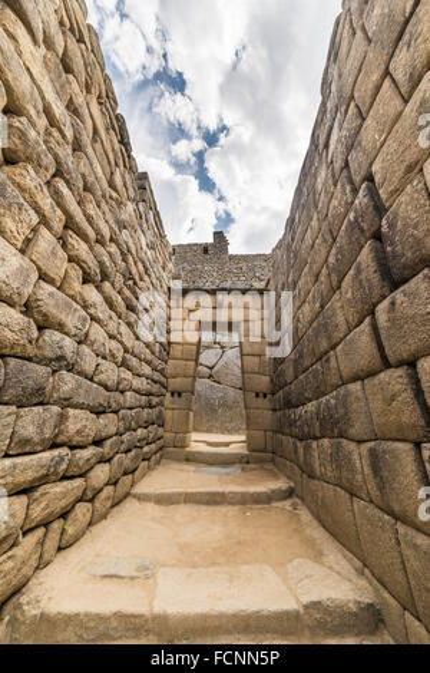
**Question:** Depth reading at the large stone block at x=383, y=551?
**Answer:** The camera is 1.45 m from the large stone block at x=383, y=551.

